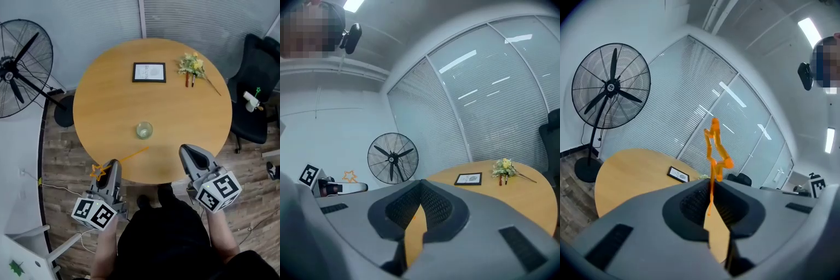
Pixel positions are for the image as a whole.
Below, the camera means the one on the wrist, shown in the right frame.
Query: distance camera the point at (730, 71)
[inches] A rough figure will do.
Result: 40
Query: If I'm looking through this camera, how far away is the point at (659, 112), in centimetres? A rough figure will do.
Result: 95
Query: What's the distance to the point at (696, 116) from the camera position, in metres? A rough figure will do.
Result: 1.06
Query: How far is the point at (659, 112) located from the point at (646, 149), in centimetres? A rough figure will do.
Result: 47
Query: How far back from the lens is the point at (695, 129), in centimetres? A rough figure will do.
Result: 108
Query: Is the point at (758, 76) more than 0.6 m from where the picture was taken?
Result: Yes
